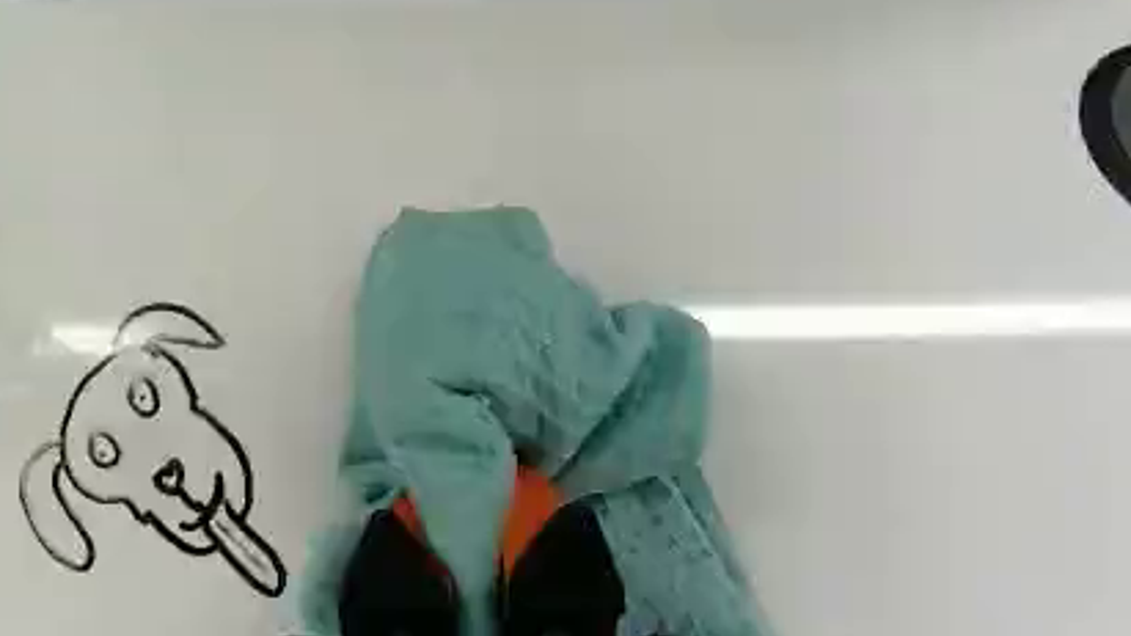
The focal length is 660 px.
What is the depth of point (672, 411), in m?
0.176
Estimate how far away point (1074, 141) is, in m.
0.252
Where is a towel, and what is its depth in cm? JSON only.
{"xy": [493, 362], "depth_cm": 15.9}
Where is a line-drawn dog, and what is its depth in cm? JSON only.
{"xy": [138, 444], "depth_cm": 22.2}
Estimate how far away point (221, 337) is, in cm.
23.1
